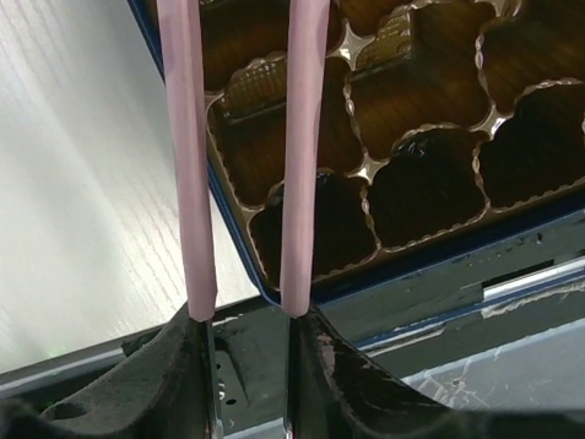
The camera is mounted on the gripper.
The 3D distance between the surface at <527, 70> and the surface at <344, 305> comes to 15.9 centimetres.
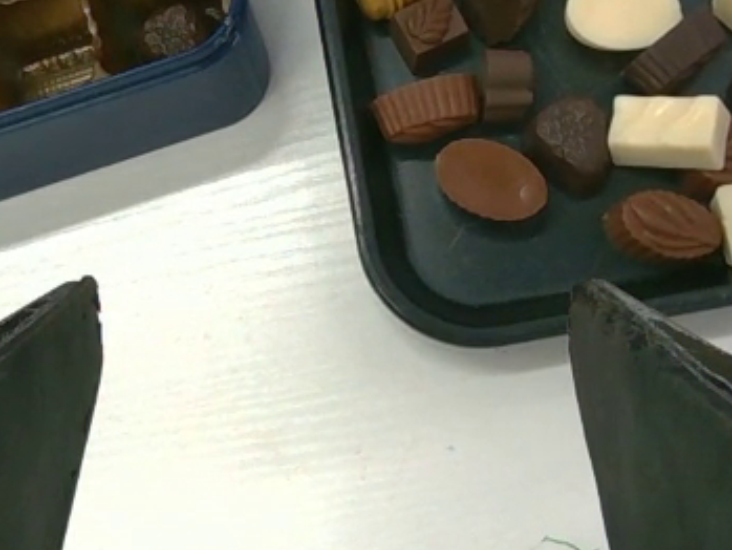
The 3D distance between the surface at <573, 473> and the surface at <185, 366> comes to 13.1 centimetres.
